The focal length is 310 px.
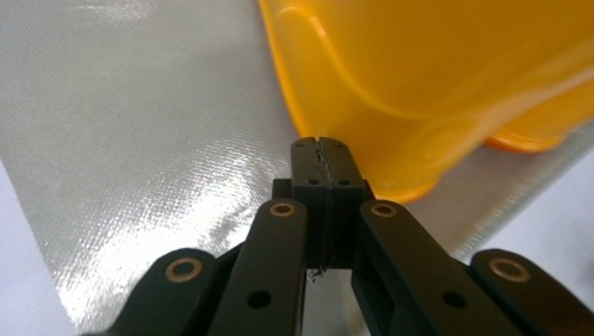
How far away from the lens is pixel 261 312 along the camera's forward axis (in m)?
0.049

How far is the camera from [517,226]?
1.130 ft

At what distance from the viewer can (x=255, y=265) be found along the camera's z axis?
60 mm

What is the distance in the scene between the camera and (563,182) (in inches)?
14.87

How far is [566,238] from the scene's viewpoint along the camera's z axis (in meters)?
0.352

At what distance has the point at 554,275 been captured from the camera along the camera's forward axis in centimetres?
33.3
